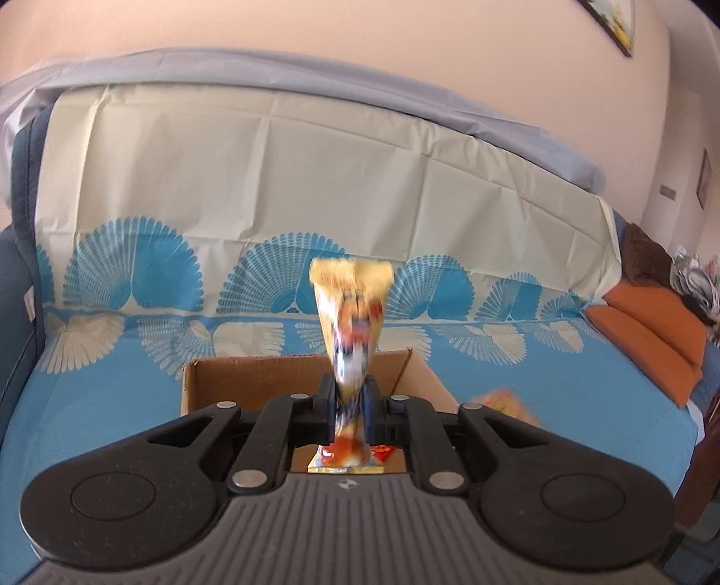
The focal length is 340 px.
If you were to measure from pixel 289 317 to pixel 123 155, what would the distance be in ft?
1.365

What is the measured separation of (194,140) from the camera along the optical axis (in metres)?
0.447

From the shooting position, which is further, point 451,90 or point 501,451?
point 451,90

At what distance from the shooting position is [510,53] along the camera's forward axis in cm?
69.0

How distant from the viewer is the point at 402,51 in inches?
24.24

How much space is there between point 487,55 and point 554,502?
1004 millimetres

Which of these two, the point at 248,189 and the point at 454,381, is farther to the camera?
the point at 454,381

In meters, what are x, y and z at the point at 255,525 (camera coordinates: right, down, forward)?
(-0.016, 0.039, 0.046)

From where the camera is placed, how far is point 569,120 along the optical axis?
849 mm

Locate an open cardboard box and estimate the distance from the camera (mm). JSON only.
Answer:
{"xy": [252, 378], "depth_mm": 352}

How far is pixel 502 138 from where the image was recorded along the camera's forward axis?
0.689 metres

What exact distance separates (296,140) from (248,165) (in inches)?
3.59

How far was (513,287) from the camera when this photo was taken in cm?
81.2

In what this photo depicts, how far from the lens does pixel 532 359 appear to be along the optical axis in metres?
0.695

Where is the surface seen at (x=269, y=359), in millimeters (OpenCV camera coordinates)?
(-86, 63, 347)

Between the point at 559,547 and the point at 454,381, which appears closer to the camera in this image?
the point at 559,547

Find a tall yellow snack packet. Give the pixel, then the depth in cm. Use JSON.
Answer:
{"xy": [351, 306], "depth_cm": 14.5}

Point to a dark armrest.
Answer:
(14, 279)

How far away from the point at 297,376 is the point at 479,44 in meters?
0.920

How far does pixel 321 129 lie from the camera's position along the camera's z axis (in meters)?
0.522
